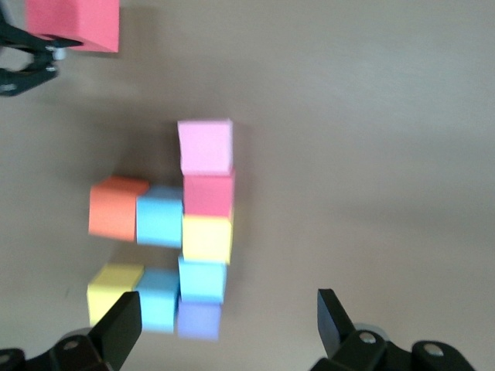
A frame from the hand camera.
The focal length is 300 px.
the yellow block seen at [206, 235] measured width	6.6cm
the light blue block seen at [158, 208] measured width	6.1cm
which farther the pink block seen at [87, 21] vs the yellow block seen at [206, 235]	The yellow block
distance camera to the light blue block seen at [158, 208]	39.2cm
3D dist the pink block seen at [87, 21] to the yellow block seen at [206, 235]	28.1cm
